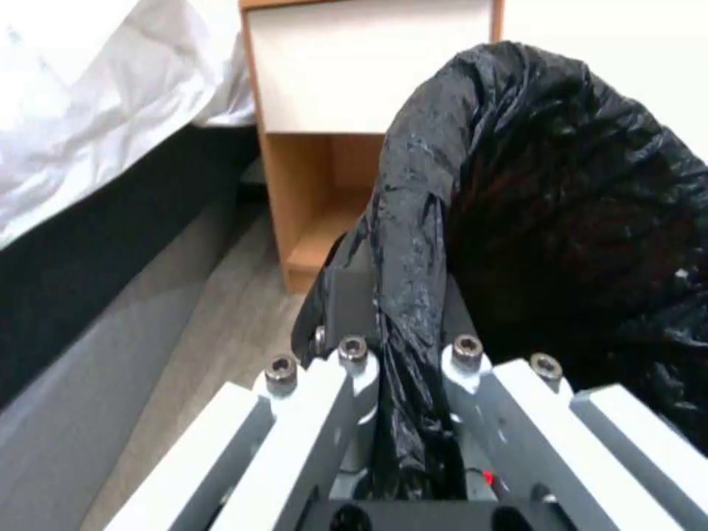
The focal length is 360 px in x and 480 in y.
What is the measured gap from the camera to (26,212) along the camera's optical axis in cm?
35.1

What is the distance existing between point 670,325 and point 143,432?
2.169 ft

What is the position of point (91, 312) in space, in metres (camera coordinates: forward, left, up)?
(0.473, 0.349, -0.046)

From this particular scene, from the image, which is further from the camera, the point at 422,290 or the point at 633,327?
the point at 633,327

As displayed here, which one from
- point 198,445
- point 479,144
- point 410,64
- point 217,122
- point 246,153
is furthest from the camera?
point 246,153

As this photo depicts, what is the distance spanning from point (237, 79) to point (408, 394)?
616 millimetres

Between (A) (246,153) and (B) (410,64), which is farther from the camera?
(A) (246,153)

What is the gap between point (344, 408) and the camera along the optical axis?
3.34 inches

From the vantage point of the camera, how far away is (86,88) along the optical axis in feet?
1.164

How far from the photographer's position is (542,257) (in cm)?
20.1

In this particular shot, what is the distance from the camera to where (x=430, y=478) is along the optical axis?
0.089 meters

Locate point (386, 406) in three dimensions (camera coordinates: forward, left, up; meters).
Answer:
(0.093, -0.008, -0.027)

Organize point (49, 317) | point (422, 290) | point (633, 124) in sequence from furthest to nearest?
point (49, 317)
point (633, 124)
point (422, 290)

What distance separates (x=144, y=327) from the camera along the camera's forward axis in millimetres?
597

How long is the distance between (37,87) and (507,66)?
0.393m

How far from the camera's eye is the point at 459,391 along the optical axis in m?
0.089

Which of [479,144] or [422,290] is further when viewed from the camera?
[479,144]

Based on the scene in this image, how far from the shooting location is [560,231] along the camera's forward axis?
195 millimetres

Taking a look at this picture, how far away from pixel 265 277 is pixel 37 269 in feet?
1.553

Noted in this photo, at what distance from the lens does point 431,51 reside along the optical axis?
1.633 feet

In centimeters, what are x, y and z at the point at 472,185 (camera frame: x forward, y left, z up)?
(15.8, -5.1, 2.6)

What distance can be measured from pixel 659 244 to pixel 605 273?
0.087 feet
